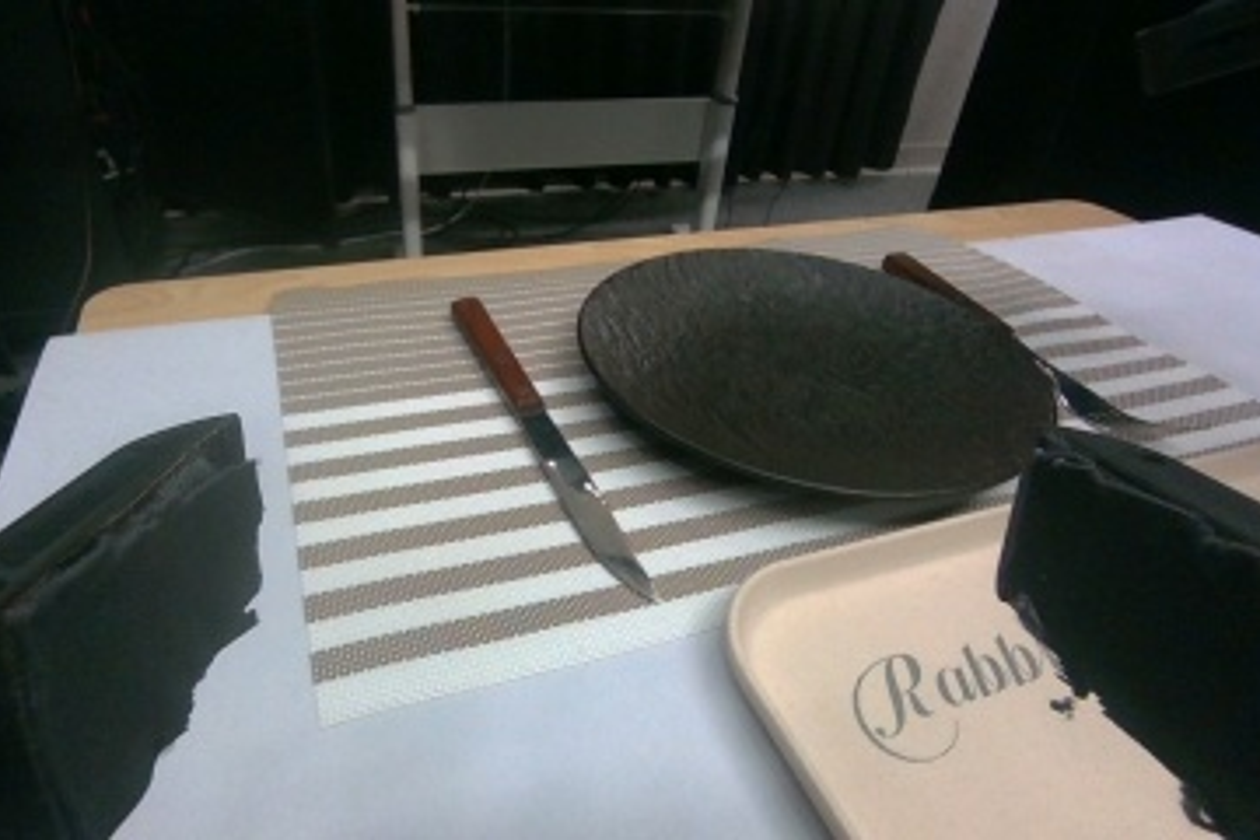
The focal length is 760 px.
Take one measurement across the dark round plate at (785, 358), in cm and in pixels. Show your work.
Physical size ≈ 20.0 cm
Opposite edges: (580, 326), (1050, 420)
Size in the image = sqrt((1050 - 580)^2 + (420 - 326)^2) = 479 px
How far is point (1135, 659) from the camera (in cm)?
7.0
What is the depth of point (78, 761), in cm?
6.1
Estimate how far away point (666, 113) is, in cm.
177.5
